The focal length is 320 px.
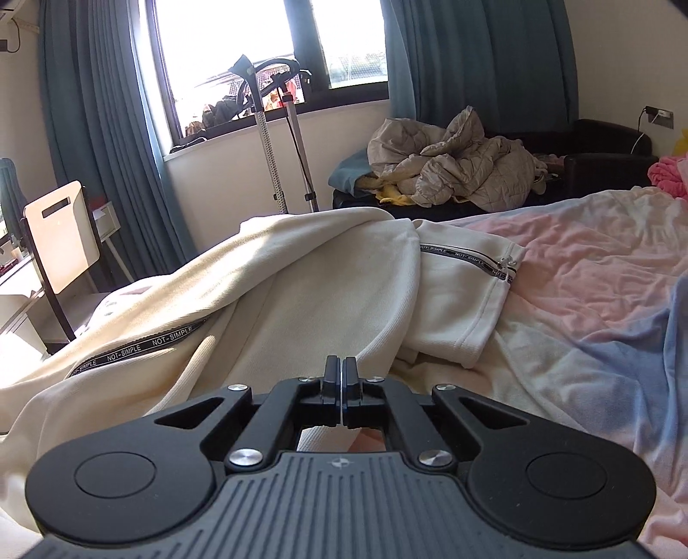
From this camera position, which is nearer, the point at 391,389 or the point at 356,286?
the point at 391,389

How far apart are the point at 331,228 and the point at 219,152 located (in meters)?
1.303

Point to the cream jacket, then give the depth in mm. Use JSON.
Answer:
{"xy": [301, 292], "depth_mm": 320}

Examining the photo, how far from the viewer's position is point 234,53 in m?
1.321

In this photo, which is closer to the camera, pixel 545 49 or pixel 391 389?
pixel 391 389

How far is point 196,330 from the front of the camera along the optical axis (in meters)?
0.264

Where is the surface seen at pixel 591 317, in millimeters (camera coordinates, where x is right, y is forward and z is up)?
(280, 278, -34)

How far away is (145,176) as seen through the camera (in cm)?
130.3

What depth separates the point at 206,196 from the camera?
148.6 cm

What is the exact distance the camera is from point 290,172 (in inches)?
57.68

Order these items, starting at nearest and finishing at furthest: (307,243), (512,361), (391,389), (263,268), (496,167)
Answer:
(391,389) → (512,361) → (263,268) → (307,243) → (496,167)

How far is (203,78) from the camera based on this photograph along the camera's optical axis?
1.376m

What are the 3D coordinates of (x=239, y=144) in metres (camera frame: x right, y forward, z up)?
(-0.482, 1.387, 0.683)

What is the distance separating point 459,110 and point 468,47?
1.162 feet

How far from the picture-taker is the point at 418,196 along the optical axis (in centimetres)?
104.1

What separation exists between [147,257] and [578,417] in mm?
1821

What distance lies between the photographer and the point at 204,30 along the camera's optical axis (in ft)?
3.959

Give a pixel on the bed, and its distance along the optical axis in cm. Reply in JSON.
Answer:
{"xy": [581, 266], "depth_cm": 35.8}

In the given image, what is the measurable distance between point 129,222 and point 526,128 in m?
2.185
